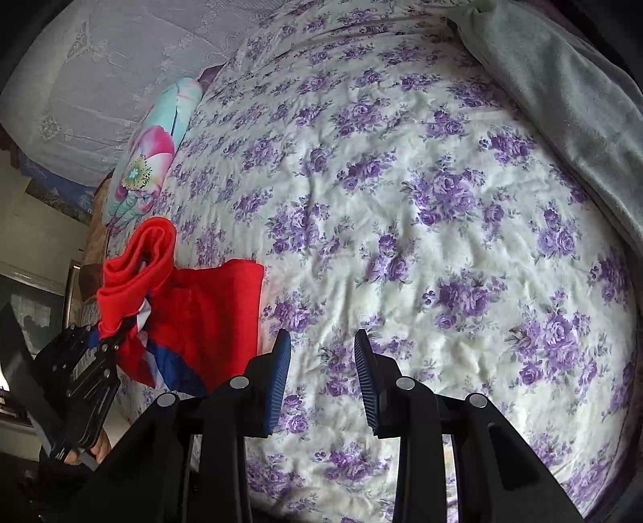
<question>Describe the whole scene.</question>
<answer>A bed is covered with a white sheet printed with purple flowers, with a crumpled red cloth item near its left edge and a gray cloth at the upper right. Black gripper jaws with blue tips reach in from the bottom, and another black gripper is at the left.</answer>
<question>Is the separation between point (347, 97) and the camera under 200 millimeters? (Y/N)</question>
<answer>N.</answer>
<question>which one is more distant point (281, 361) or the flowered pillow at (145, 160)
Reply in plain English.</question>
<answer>Of point (281, 361) and the flowered pillow at (145, 160), the one sitting further away is the flowered pillow at (145, 160).</answer>
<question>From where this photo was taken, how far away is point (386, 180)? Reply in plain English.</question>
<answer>The camera is separated from point (386, 180) by 219 millimeters.</answer>
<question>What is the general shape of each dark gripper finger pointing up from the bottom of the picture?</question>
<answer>Tapered, narrowing toward the tip</answer>
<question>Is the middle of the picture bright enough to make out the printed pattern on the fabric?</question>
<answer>Yes, the middle is well lit and the printed pattern is clearly visible.</answer>
